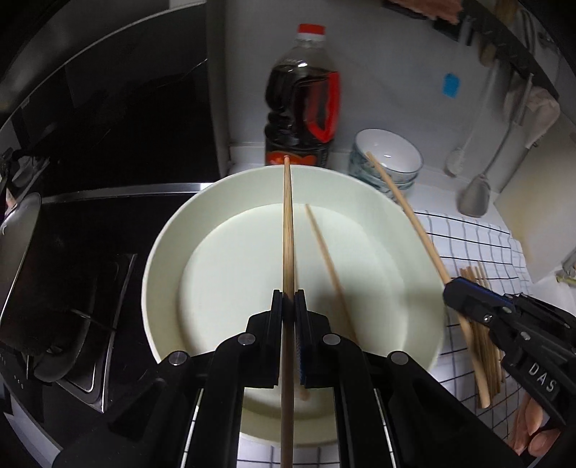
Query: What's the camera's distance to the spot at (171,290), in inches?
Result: approximately 8.1 in
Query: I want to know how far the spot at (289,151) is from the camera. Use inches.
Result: approximately 10.8 in
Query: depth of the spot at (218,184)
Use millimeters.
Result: approximately 239 mm
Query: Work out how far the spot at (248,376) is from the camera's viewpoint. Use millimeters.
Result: approximately 66 mm
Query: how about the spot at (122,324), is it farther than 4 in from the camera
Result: yes
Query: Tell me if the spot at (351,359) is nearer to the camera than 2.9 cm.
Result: no
